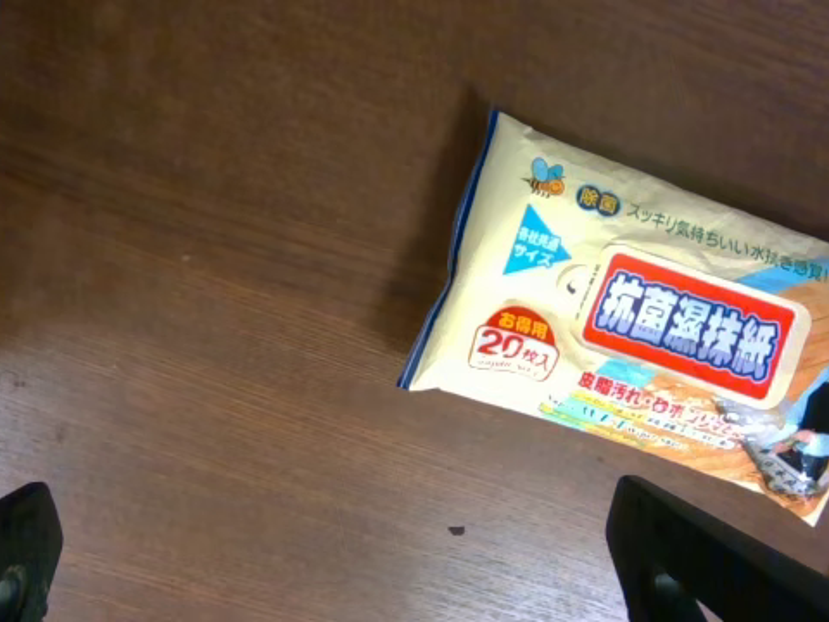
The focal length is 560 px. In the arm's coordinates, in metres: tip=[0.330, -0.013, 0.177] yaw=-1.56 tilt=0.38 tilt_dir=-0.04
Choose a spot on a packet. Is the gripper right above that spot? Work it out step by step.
Packet: pixel (645, 318)
Going straight down, the gripper lands at: (326, 351)
Gap right in the picture ≈ 0.144 m
Gap up in the picture ≈ 0.021 m
Picture right, in the arm's axes = (cos(yaw), sin(yaw)) = (cos(-1.56), sin(-1.56)) = (0.011, -1.000)
Picture up, in the arm's axes = (-sin(yaw), cos(yaw)) = (1.000, 0.011)
Move = gap right × picture right + gap up × picture up = 0.144 × (0.011, -1.000) + 0.021 × (1.000, 0.011) = (0.023, -0.144) m
Target = tip + move = (0.330, -0.013) + (0.023, -0.144) = (0.353, -0.157) m
Distance to move = √(0.023² + (-0.144)²) = 0.146 m
Lined up (within 0.02 m)? 0.146 ≥ 0.02, so no
